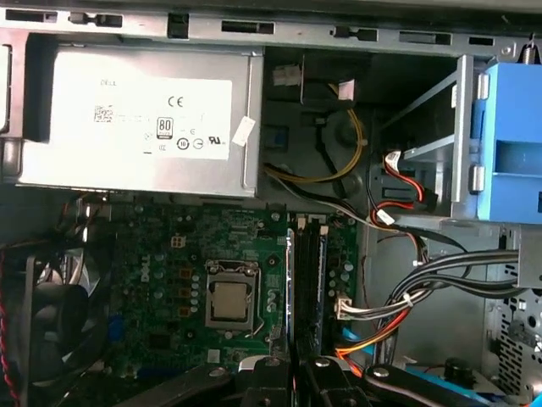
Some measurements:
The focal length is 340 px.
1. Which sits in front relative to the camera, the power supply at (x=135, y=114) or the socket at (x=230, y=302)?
It looks like the power supply is nearer.
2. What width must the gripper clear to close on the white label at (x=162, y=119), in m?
About 0.042 m.
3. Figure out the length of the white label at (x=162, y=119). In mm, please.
It comes to about 96 mm.
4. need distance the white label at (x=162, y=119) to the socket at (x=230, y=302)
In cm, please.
Approximately 19.4 cm.
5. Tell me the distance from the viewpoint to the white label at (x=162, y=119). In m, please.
About 0.181 m.
